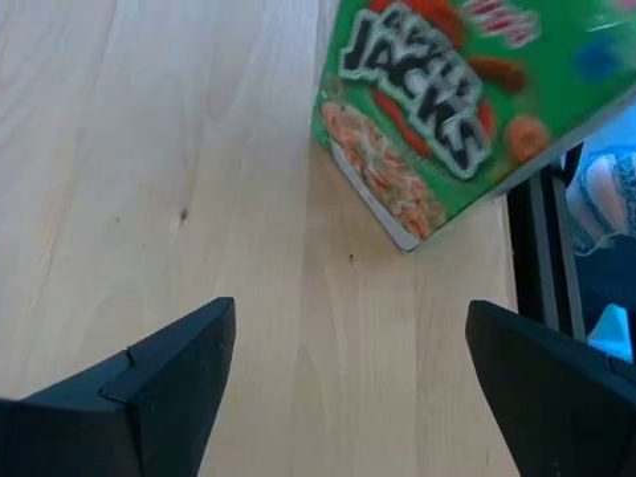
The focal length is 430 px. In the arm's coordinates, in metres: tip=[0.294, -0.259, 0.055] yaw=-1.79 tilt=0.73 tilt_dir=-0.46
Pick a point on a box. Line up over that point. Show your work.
Box: pixel (472, 85)
Going straight down, the gripper lands at: (304, 346)
Offset right in the picture ≈ 0.023 m
Offset up in the picture ≈ 0.050 m
Picture right, in the arm's axes = (cos(yaw), sin(yaw)) = (cos(-1.79), sin(-1.79)) = (-0.217, -0.976)
Picture up, in the arm's axes = (-sin(yaw), cos(yaw)) = (0.976, -0.217)
Move = offset right · picture right + offset up · picture up = 0.023 · (-0.217, -0.976) + 0.050 · (0.976, -0.217) = (0.044, -0.033) m
Goal = tip + move = (0.294, -0.259) + (0.044, -0.033) = (0.338, -0.292) m
Distance to move = √(0.044² + (-0.033)²) = 0.055 m
Already lined up (within 0.02 m)? 0.055 ≥ 0.02, so no
